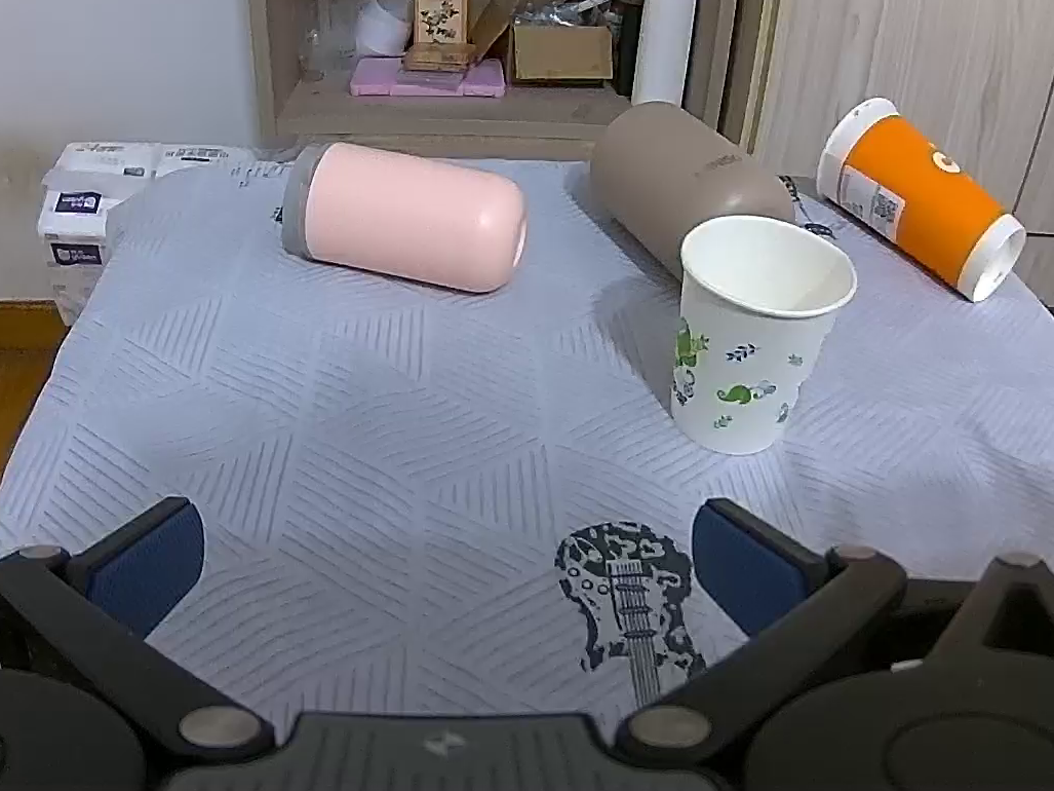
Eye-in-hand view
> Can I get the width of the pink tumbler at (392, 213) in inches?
Looks like 2.3 inches.
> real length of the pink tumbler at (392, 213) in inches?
Estimated 4.7 inches.
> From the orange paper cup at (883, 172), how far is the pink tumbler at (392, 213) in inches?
12.3 inches
